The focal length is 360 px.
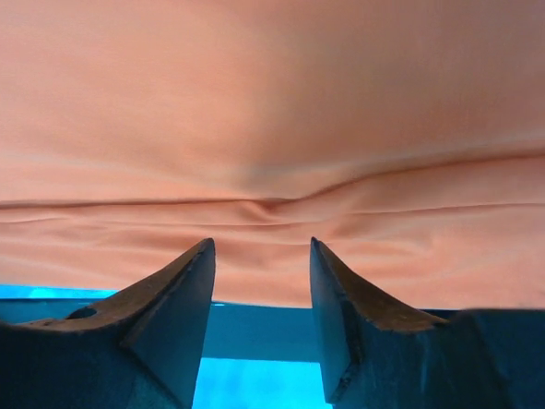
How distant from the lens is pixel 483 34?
0.341ft

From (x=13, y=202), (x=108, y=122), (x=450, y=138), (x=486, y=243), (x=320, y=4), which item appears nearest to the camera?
(x=320, y=4)

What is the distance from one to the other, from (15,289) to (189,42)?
1.038 feet

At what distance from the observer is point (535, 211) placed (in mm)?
155

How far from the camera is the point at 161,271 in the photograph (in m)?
0.107

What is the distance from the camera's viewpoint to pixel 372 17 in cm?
10.5

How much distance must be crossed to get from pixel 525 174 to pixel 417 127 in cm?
5.2

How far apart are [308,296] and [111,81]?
17.6cm

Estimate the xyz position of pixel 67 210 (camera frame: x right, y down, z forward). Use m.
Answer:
(-0.119, 0.004, 0.209)

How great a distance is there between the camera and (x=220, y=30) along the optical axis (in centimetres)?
11.3

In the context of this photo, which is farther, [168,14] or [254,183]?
[254,183]

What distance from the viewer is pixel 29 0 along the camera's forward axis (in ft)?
0.378

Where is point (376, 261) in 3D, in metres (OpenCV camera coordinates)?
(0.058, 0.032, 0.201)

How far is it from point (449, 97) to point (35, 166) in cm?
19.0

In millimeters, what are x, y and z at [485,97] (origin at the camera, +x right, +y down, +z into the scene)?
(70, -35, 117)

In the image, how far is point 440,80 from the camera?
11.5 centimetres

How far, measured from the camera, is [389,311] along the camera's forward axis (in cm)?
7.6

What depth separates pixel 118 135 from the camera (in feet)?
0.512

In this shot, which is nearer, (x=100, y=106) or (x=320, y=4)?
(x=320, y=4)

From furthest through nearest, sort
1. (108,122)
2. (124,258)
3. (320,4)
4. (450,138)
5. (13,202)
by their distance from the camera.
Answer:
1. (124,258)
2. (13,202)
3. (108,122)
4. (450,138)
5. (320,4)

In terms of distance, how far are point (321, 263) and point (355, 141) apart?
5.0cm

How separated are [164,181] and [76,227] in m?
0.086

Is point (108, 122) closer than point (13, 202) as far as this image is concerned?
Yes
